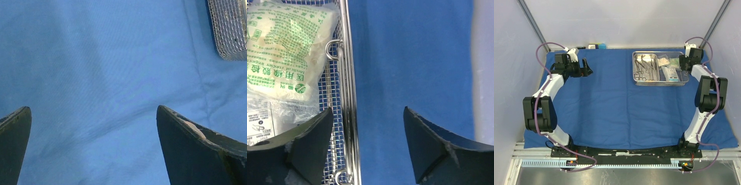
the tray at (x=226, y=13) left-right relation to gripper ... Right
the tray at (x=226, y=13) depth along approach from the gripper tips ... 8.6 inches
